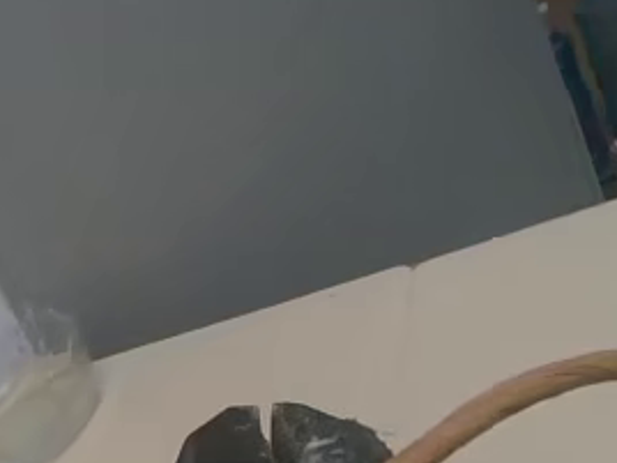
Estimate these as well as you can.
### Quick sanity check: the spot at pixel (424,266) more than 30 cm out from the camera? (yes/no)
yes

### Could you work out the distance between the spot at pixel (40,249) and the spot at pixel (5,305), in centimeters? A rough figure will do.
7 cm

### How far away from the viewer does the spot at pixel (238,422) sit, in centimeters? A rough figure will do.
8 cm

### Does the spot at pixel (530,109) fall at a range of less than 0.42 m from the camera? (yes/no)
no

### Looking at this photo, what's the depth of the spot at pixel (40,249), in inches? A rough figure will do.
32 in

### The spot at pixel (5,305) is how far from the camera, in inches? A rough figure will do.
33 in

